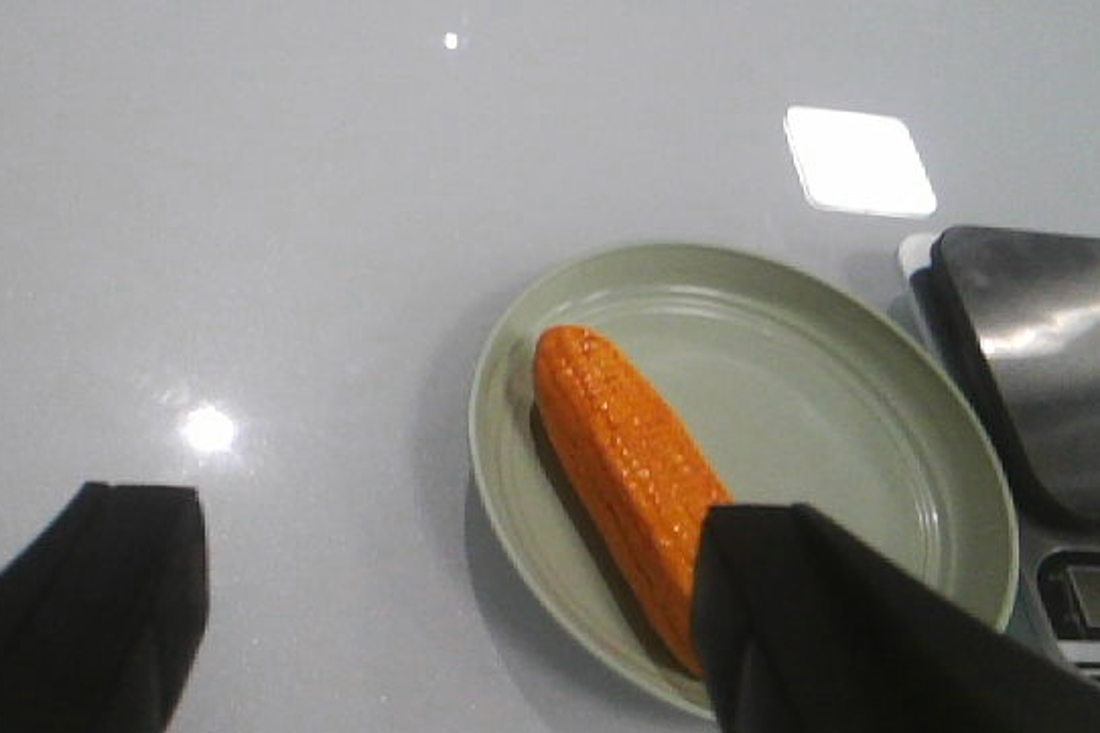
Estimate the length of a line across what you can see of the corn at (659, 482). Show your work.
Physical size ~ 5.2 cm
Opposite edges: (578, 528), (706, 457)
Size in the image = sqrt((706 - 578)**2 + (528 - 457)**2) = 146 px
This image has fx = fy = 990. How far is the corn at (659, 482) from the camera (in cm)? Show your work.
Depth = focal length * physical size / size in the image = 990 * 5.2 / 146 = 35.3 cm
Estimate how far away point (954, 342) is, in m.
0.402
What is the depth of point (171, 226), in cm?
41.0
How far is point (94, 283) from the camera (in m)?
0.387
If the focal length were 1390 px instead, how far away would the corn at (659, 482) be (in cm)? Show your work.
Depth = focal length * physical size / size in the image = 1390 * 5.2 / 146 = 49.5 cm
